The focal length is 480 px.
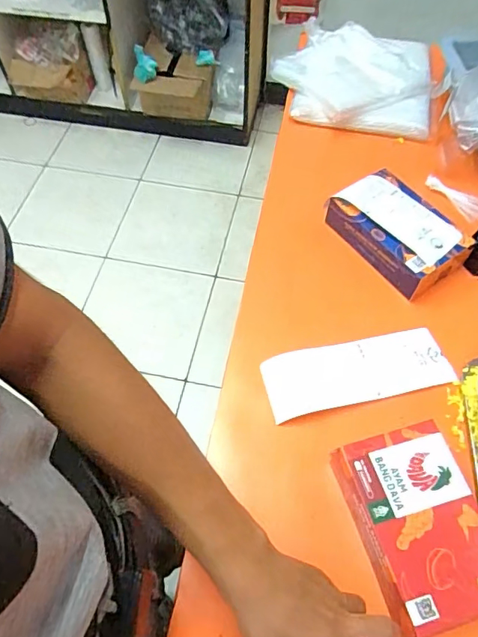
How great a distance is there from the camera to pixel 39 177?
183.1 cm

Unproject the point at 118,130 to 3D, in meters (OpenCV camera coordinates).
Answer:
(-0.483, -0.756, 1.924)

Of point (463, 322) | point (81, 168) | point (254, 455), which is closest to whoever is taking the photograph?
point (254, 455)

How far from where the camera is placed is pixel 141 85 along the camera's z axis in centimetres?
165.5

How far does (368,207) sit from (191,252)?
101.0 centimetres

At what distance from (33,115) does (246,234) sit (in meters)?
1.084

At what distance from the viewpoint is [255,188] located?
1759mm

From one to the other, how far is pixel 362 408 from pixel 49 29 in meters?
1.729

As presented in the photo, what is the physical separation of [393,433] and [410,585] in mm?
140

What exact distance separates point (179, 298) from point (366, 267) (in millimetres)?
1053

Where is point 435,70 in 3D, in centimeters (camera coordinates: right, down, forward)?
(33.9, -42.6, 82.5)

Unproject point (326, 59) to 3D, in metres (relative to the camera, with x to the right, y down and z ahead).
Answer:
(0.159, -0.473, 0.876)

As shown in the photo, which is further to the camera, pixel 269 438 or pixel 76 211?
pixel 76 211

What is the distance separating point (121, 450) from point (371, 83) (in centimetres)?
78.0

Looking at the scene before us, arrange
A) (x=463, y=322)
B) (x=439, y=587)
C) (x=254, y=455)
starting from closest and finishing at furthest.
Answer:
(x=439, y=587) < (x=254, y=455) < (x=463, y=322)

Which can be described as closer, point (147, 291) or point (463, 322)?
point (463, 322)

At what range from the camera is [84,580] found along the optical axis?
0.824 ft

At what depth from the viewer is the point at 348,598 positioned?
421mm

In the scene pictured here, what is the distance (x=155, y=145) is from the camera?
1870 mm

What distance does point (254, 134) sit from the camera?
6.061 ft

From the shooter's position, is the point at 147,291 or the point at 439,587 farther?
the point at 147,291

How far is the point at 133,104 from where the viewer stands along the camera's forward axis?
1795mm

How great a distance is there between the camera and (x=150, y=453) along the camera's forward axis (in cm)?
34.3
